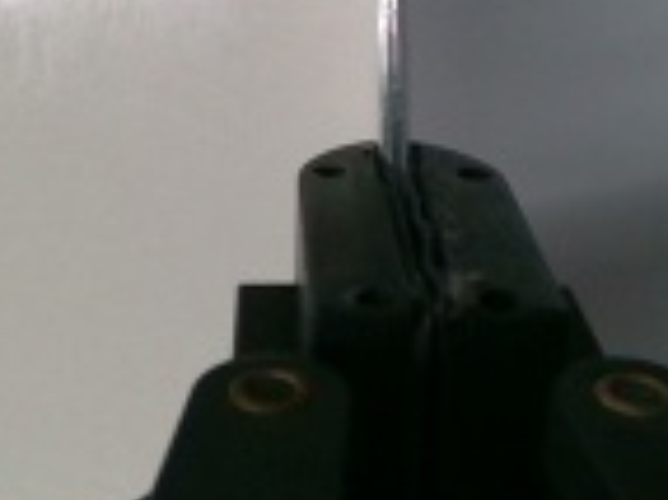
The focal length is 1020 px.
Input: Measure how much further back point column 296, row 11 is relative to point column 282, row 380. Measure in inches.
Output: 4
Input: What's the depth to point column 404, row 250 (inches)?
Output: 4
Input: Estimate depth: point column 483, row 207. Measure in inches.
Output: 4
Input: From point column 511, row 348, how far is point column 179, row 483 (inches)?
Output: 1
